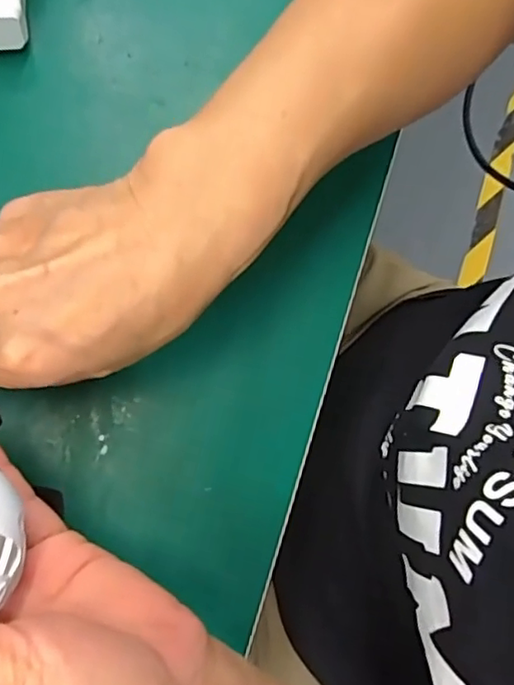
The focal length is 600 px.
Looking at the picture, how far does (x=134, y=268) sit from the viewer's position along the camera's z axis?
205mm

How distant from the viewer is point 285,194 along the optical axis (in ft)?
0.719

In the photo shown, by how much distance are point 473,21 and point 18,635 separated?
10.27 inches

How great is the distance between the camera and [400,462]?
252mm

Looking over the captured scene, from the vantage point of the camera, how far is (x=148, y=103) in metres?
0.312

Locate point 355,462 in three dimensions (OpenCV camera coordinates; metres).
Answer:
(0.056, 0.075, 0.377)

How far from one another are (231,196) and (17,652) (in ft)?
0.524

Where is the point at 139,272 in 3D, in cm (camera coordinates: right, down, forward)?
(-4.3, -2.4, 20.5)

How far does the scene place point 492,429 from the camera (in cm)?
22.1

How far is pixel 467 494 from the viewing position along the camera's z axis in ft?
0.676

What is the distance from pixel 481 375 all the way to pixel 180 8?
9.80 inches

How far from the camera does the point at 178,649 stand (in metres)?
0.191

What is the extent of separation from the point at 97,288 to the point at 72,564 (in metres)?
0.104

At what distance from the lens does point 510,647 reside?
0.189 meters

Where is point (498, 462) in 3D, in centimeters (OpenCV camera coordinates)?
(7.5, 4.0, 20.7)

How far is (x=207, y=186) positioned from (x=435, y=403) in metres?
0.118

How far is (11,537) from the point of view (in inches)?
7.02
